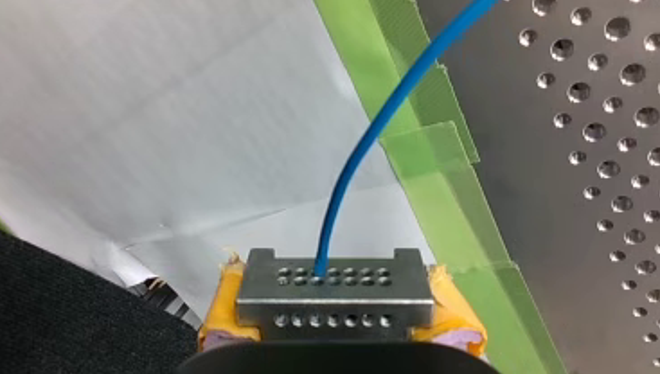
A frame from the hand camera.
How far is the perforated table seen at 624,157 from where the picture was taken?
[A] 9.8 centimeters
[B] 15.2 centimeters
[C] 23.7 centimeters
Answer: C
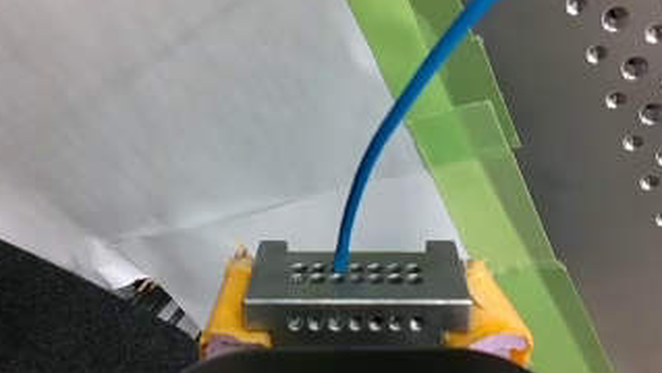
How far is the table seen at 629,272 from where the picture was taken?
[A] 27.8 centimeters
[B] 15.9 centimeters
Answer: A
